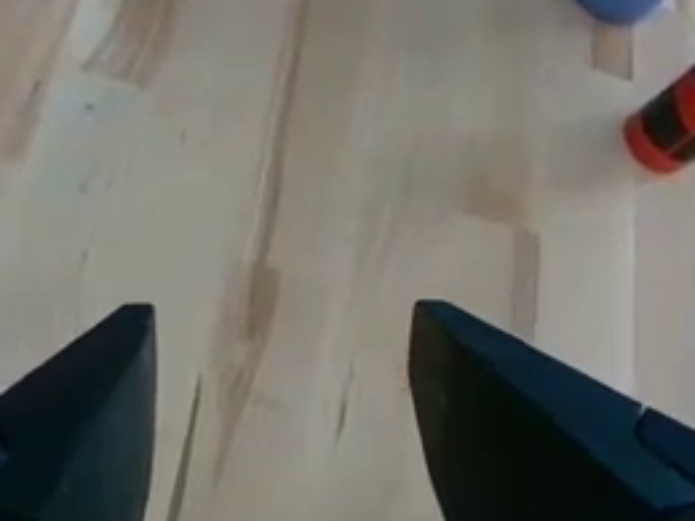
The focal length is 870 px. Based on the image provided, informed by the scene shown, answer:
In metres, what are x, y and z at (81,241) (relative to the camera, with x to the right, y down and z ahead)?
(-0.103, -0.007, 0.326)

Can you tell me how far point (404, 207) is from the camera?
1.235 ft

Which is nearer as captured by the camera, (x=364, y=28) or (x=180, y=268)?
(x=180, y=268)

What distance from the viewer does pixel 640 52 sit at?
450 mm

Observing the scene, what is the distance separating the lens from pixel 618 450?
72 mm

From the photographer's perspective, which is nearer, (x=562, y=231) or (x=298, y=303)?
(x=298, y=303)

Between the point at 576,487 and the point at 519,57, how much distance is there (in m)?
0.376

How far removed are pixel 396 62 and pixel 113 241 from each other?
158 millimetres

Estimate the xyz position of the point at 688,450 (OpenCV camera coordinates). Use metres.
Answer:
(0.026, 0.015, 0.073)

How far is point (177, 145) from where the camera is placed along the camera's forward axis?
0.353m

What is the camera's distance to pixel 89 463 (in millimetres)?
70

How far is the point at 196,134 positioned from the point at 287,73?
53 mm

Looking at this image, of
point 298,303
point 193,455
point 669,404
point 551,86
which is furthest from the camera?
point 551,86

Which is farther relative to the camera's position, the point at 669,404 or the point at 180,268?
the point at 669,404

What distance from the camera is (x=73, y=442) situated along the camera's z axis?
68 mm

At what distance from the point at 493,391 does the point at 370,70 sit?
326mm

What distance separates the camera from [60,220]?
0.326m

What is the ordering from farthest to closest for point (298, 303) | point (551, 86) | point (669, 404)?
point (551, 86) > point (669, 404) > point (298, 303)

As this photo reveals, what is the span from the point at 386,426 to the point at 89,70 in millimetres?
188

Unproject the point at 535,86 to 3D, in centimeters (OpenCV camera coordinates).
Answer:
(8.7, -8.3, 42.2)

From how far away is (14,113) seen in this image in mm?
335

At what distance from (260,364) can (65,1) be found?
17.8 centimetres

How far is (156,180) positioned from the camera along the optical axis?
1.131ft
